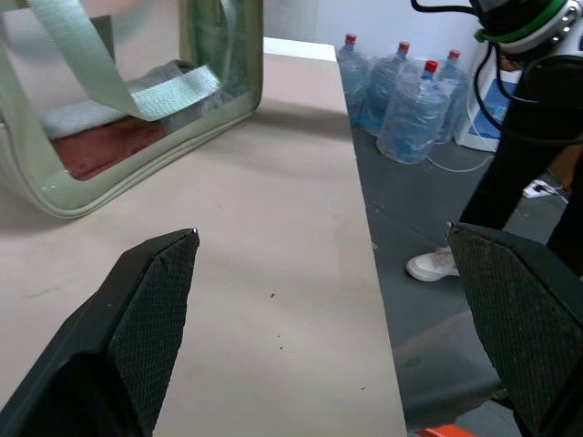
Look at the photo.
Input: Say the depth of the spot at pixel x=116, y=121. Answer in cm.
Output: I'd estimate 27.2 centimetres.
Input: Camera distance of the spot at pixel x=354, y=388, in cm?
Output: 17.7 centimetres.
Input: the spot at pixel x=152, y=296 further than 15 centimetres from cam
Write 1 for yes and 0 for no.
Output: 0
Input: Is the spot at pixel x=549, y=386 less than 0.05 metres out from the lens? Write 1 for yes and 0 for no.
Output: 0
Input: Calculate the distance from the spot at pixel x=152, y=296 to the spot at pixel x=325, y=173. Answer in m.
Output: I get 0.266 metres.
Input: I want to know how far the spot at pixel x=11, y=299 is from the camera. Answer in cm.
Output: Estimated at 19.2 centimetres.
